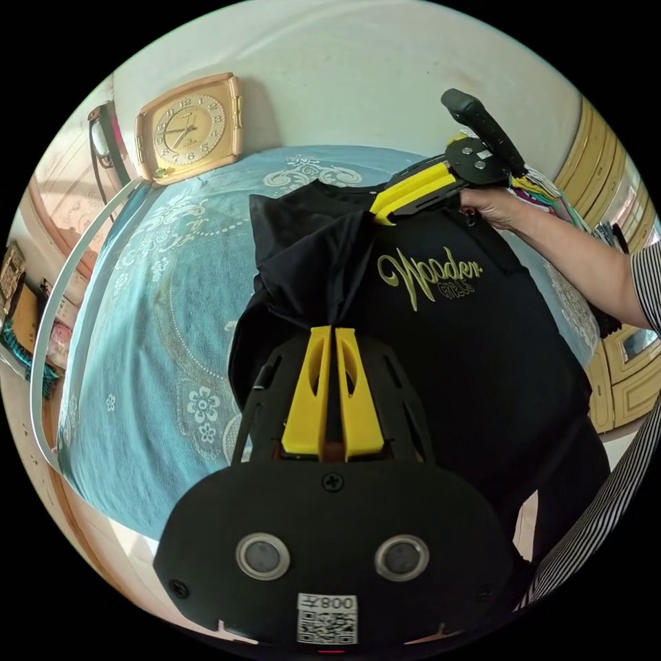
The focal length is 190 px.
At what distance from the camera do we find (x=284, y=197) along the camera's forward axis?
382mm

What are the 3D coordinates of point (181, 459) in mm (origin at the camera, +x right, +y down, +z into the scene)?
(-197, 159, 173)

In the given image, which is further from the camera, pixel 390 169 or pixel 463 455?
pixel 390 169

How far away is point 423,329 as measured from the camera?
280 mm

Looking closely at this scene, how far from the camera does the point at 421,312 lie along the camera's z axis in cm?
29.1

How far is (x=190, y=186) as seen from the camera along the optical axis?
44.9 centimetres

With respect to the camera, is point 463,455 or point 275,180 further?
point 275,180

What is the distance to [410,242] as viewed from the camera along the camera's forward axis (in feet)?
1.173

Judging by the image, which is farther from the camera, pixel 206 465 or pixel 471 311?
pixel 471 311

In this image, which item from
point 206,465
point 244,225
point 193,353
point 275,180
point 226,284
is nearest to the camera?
point 206,465

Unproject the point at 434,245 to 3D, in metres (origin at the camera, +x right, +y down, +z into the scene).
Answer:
(0.220, -0.199, 0.362)

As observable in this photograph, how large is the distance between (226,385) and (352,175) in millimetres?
664

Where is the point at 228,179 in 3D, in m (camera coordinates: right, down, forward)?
(-0.347, -0.522, 0.459)

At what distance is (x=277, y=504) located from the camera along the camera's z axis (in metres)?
0.041

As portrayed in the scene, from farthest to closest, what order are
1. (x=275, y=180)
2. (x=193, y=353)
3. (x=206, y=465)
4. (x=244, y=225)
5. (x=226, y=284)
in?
(x=275, y=180), (x=244, y=225), (x=226, y=284), (x=193, y=353), (x=206, y=465)

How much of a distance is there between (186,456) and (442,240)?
0.609 m

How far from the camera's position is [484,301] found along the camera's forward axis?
1.039ft

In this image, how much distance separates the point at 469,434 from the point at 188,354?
16.73 inches

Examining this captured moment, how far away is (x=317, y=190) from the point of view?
16.08 inches

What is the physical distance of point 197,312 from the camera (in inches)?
10.40

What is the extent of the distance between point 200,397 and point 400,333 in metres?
0.291

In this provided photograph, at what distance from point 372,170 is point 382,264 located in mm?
492

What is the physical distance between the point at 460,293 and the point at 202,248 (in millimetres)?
522
